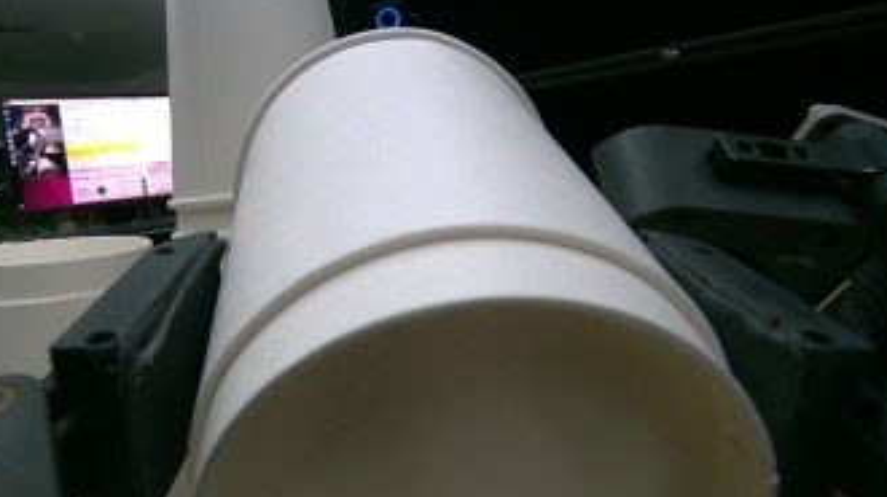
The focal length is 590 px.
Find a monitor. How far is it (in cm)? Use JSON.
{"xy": [87, 141], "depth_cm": 188.0}
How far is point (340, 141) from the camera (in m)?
0.085
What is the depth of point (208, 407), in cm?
6.4
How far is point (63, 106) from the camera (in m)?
1.837
